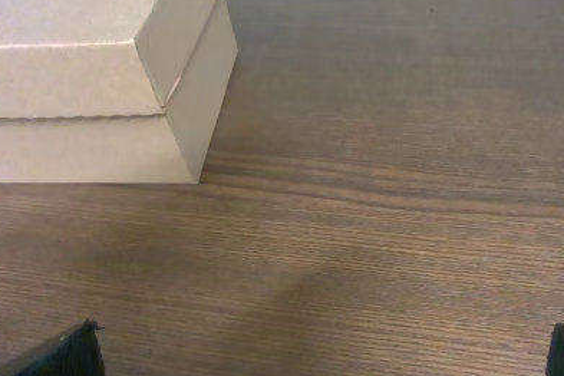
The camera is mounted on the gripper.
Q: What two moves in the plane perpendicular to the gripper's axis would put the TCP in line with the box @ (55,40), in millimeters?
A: 123 millimeters to the left, 41 millimeters up
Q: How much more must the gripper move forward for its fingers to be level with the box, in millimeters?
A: ~140 millimeters
